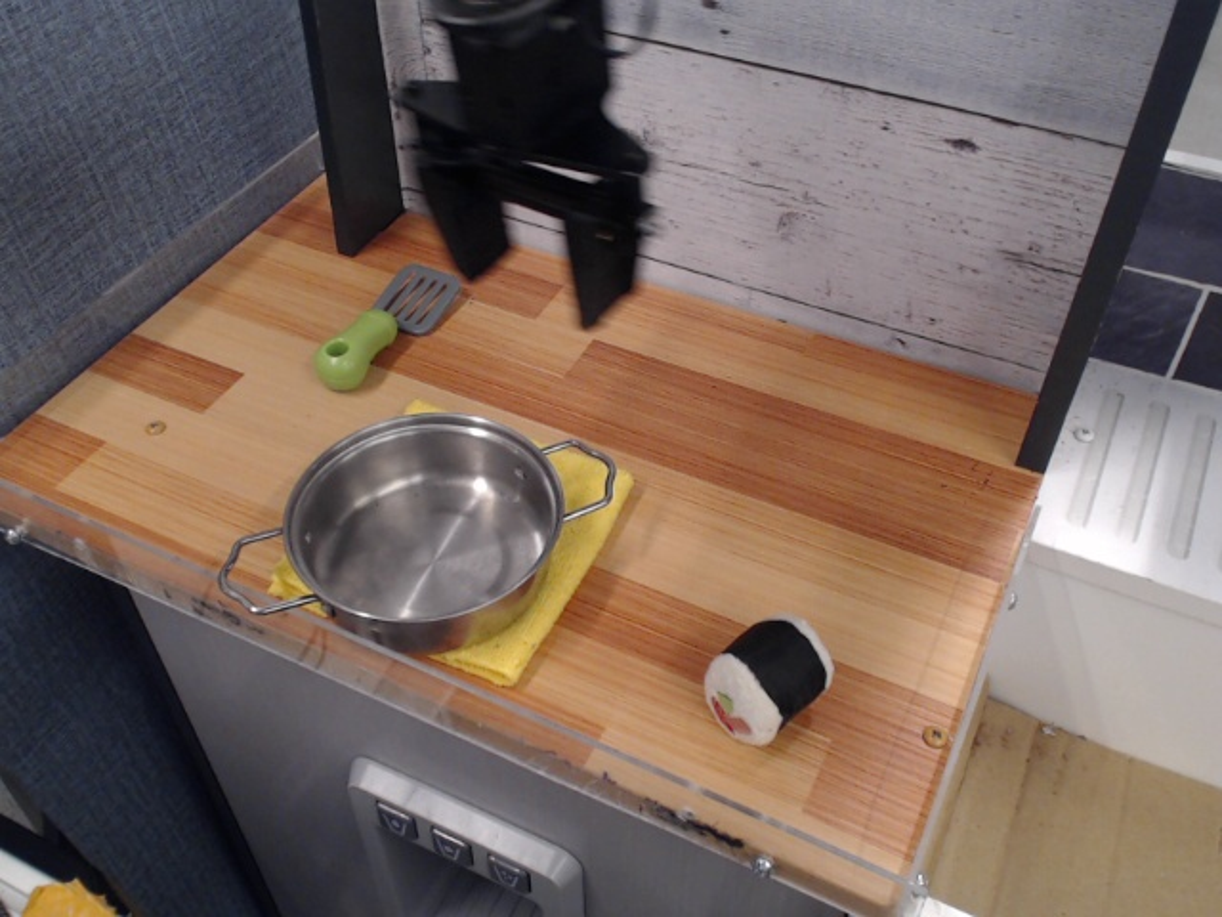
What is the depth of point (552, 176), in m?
0.384
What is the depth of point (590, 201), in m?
0.366
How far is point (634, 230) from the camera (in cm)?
36.6
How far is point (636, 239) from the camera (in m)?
0.368
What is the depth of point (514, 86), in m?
0.348
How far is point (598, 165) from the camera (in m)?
0.354
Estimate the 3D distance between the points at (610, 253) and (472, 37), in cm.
7.9
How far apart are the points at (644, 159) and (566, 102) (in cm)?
3.6
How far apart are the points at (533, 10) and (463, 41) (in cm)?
2.8
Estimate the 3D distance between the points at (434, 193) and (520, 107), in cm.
6.2
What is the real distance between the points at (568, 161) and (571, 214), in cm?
1.7
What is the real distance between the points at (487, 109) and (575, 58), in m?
0.032
